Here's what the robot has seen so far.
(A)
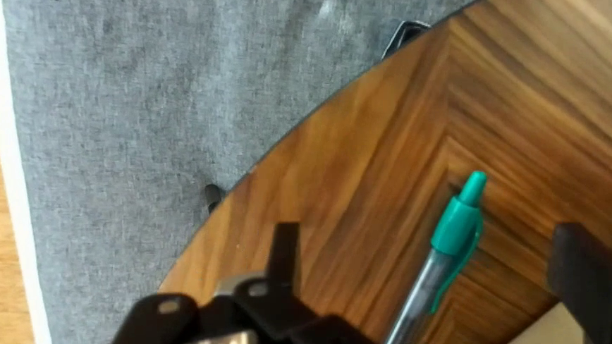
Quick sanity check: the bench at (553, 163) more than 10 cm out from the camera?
Yes.

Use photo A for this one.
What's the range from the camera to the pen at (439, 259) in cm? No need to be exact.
About 18 cm.

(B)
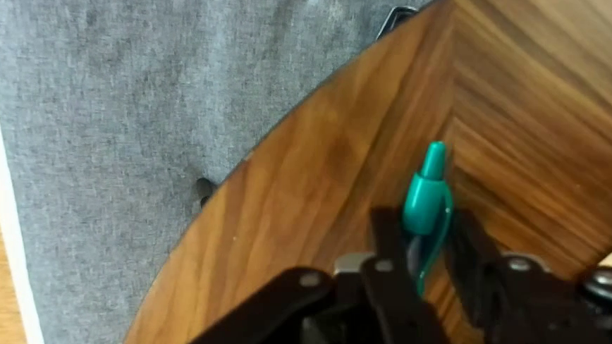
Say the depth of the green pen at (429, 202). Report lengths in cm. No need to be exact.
About 16 cm.

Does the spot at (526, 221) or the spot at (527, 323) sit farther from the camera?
The spot at (526, 221).

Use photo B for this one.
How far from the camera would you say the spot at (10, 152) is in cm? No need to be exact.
About 66 cm.

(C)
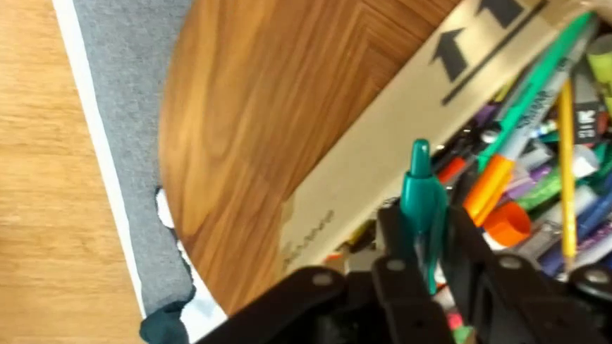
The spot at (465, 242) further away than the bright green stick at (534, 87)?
No.

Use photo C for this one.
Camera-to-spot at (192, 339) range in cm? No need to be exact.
About 111 cm.

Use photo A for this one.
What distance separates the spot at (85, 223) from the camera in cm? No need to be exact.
About 70 cm.

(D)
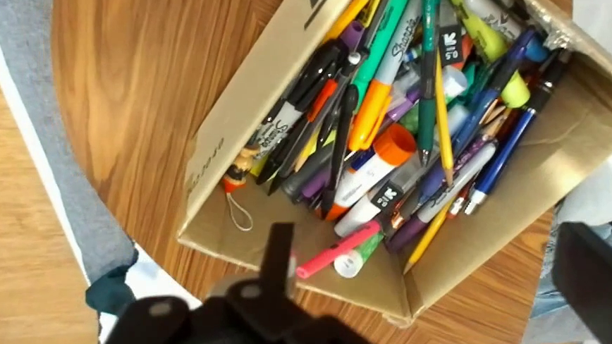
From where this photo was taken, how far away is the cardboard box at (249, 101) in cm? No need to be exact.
About 30 cm.

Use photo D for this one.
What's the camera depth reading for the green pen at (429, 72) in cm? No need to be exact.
About 34 cm.

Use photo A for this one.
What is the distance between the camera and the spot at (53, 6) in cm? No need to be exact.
About 60 cm.

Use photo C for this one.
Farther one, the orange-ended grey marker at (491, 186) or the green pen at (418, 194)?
The orange-ended grey marker.

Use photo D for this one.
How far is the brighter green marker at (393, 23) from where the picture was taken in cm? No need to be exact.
About 31 cm.

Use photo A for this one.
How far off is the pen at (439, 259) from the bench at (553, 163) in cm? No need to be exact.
About 5 cm.

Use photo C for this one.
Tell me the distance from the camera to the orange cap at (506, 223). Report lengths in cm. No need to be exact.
About 33 cm.

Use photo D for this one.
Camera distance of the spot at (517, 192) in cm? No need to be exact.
About 37 cm.

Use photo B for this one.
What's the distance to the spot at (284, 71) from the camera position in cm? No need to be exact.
About 60 cm.

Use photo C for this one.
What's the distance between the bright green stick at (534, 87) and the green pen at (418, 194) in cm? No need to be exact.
About 16 cm.

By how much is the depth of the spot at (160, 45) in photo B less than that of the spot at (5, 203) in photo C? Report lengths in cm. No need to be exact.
100 cm.

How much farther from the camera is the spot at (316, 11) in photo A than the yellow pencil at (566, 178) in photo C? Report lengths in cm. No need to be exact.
27 cm.

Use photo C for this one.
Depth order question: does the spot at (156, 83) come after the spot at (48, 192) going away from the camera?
No.

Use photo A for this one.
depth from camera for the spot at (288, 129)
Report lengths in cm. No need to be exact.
About 63 cm.

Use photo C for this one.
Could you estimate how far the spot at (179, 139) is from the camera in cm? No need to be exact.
About 36 cm.

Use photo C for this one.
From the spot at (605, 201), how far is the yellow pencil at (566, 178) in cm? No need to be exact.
About 3 cm.

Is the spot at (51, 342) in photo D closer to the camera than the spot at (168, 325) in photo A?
No.

